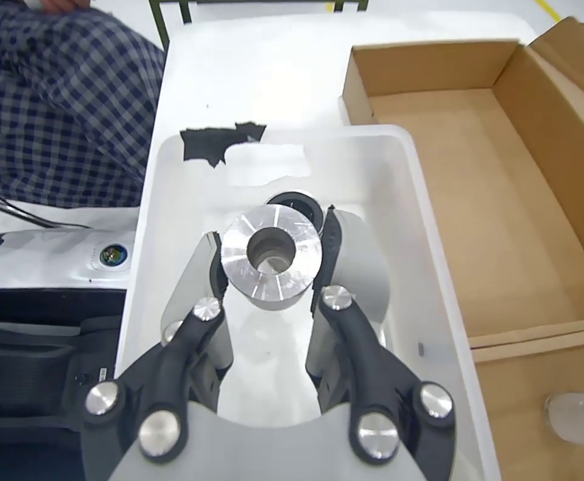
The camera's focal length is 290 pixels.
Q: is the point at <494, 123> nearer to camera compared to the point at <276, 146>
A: No.
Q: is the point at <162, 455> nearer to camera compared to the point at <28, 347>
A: Yes.
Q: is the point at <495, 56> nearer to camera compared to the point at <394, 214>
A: No.
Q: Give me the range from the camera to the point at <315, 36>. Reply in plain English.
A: Its depth is about 430 mm.
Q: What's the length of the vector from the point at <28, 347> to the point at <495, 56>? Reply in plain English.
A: Roughly 879 mm in a straight line.
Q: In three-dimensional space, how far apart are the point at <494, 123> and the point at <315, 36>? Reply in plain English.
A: ~285 mm
